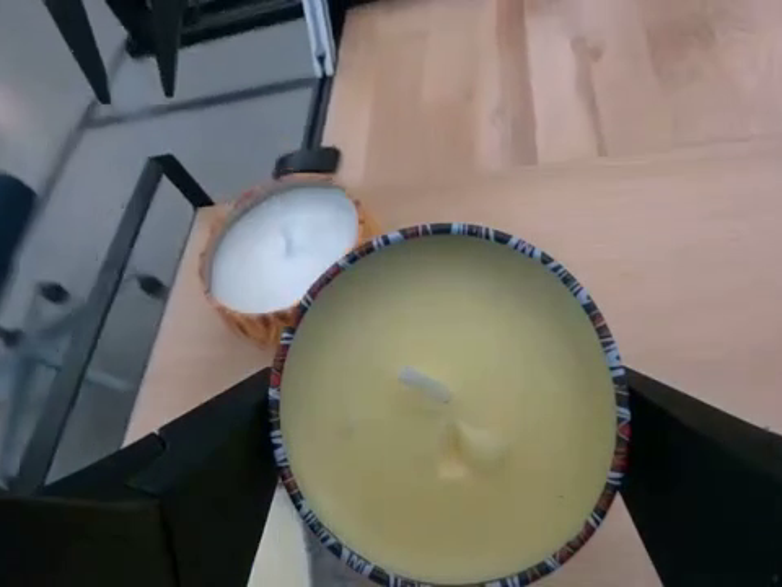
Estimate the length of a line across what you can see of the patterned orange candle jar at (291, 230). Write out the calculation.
Actual span ≈ 5.6 cm
Edges: (218, 311), (333, 185)
Span in the image = √((333 - 218)² + (311 - 185)²) = 171 px
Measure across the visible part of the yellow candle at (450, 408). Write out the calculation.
Actual span ≈ 5.3 cm
Edges: (279, 422), (619, 396)
Span in the image = √((619 - 279)² + (422 - 396)²) = 341 px
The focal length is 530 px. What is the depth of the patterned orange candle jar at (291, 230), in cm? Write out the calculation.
Distance = focal length · actual span / span in the image = 530 · 5.6 / 171 = 17.4 cm
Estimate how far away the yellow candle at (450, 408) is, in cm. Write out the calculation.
Distance = focal length · actual span / span in the image = 530 · 5.3 / 341 = 8.2 cm
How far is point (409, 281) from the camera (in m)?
0.089
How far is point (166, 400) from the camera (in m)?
0.188
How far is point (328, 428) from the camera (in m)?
0.087
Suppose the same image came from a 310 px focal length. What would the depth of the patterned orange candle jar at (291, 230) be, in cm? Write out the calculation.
Distance = focal length · actual span / span in the image = 310 · 5.6 / 171 = 10.2 cm
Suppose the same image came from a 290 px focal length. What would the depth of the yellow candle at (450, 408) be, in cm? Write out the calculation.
Distance = focal length · actual span / span in the image = 290 · 5.3 / 341 = 4.5 cm
